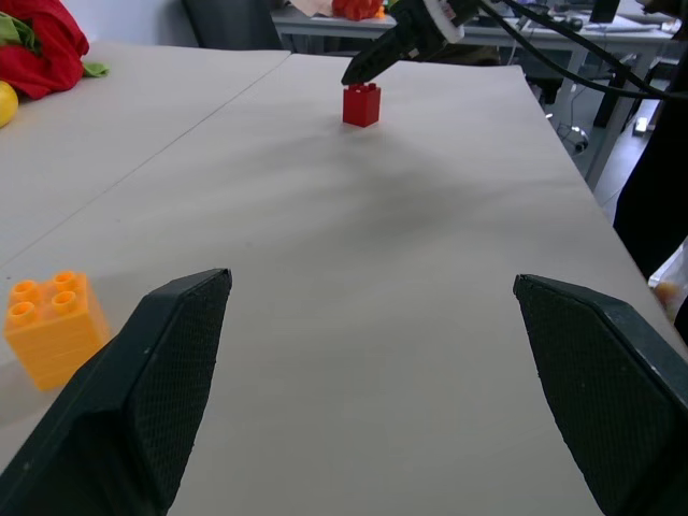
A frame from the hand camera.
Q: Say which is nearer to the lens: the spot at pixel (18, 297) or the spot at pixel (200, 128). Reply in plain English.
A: Between the spot at pixel (18, 297) and the spot at pixel (200, 128), the one that comes first in depth is the spot at pixel (18, 297).
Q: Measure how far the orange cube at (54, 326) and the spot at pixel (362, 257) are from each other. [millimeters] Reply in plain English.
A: Measured point to point, the orange cube at (54, 326) and the spot at pixel (362, 257) are 174 millimetres apart.
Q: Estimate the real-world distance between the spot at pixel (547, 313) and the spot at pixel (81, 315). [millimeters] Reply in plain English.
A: Straight-line distance, the spot at pixel (547, 313) to the spot at pixel (81, 315): 183 millimetres.
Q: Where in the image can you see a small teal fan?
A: This image doesn't seem to have a small teal fan in it.
